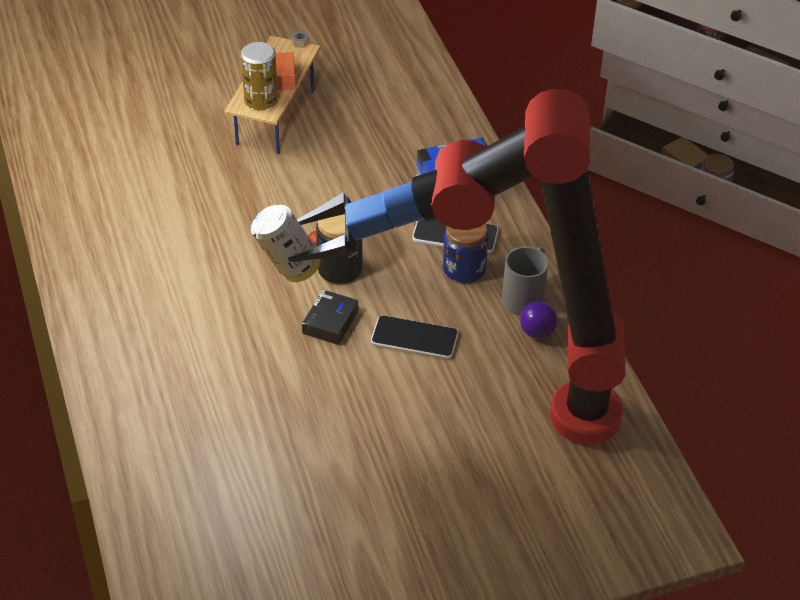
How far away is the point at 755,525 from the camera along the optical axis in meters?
3.55

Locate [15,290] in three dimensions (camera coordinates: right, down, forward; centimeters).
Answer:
(-101.2, -2.5, 403.4)

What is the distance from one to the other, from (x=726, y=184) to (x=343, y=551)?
2.11m

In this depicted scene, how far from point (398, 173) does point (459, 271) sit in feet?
1.06

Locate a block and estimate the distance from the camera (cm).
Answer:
[285,71], 300.7 cm

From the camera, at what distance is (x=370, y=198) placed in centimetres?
230.7

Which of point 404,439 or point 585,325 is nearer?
point 585,325

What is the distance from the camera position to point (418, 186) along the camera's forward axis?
2258 mm

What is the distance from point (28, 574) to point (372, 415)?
1224mm

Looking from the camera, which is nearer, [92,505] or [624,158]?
[92,505]

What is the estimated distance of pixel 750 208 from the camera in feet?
13.60

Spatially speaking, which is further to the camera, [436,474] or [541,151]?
[436,474]

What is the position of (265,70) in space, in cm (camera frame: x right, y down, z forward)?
(-25.5, -43.5, 290.5)

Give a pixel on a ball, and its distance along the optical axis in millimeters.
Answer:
[538, 320], 2668 millimeters

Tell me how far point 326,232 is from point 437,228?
27.1cm

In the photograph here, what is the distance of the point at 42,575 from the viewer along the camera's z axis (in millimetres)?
3429

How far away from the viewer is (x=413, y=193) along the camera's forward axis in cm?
225.8

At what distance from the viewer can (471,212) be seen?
2.24 meters

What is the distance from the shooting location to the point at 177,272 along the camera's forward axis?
281.5cm
